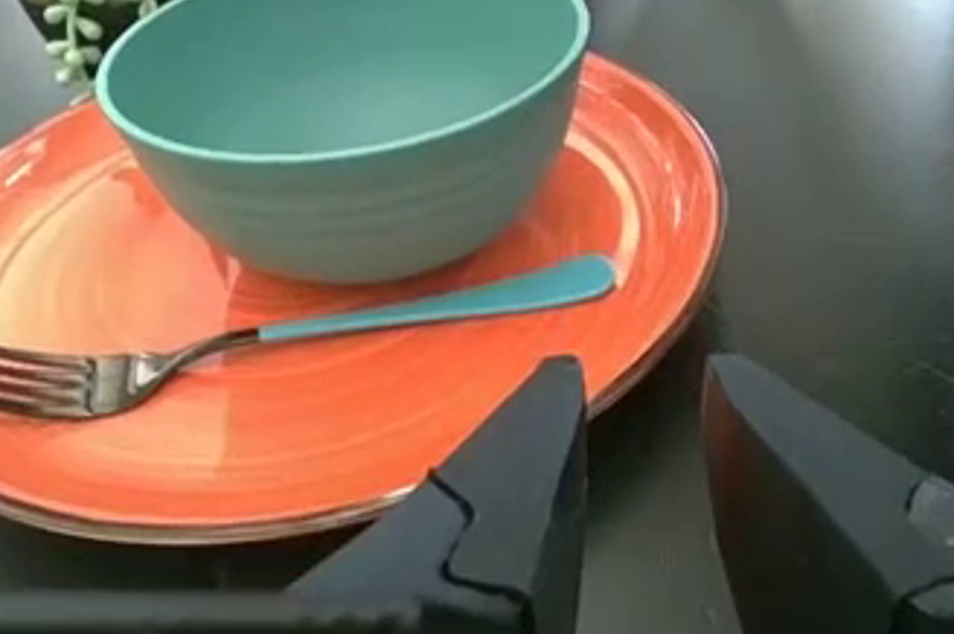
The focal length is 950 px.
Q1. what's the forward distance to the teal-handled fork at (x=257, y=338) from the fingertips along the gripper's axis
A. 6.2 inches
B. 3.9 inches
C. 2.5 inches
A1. A.

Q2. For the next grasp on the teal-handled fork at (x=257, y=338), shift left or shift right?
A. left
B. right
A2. A.

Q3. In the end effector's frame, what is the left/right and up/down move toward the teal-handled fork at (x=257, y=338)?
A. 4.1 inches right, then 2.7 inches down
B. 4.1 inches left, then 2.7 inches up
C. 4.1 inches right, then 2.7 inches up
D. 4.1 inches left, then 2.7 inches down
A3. D.

